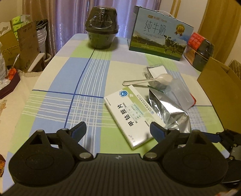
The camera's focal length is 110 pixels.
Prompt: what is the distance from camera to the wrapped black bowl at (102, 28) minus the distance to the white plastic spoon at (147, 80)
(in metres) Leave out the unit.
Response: 0.045

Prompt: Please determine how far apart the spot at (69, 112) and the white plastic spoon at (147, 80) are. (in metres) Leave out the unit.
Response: 0.211

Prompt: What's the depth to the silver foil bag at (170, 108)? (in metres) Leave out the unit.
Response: 0.208

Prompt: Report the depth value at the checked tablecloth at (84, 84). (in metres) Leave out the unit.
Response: 0.281

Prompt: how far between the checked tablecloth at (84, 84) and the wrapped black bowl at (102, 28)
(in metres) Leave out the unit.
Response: 0.215

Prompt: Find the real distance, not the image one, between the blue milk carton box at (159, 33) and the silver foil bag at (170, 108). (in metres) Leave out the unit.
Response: 0.352

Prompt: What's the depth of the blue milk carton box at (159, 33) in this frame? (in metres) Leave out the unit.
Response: 0.398

